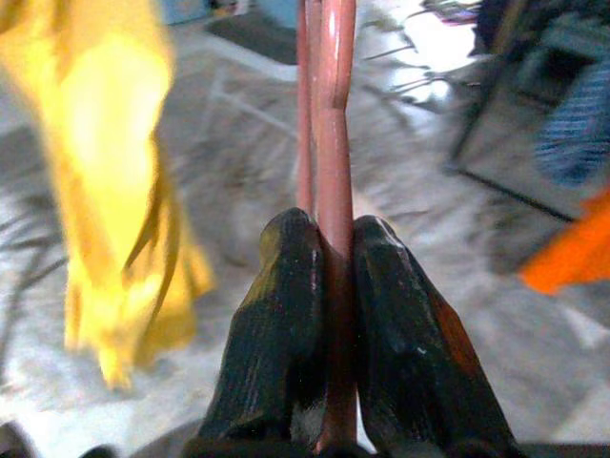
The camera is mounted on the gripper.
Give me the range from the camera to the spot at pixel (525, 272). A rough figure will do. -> Seen from the camera, the spot at pixel (525, 272) lies at a depth of 87 centimeters.
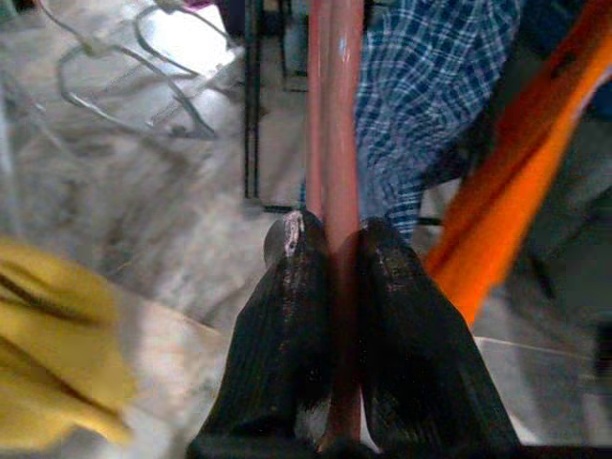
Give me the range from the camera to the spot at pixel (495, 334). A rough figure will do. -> Seen from the camera, the spot at pixel (495, 334) lies at a depth of 85 centimeters.
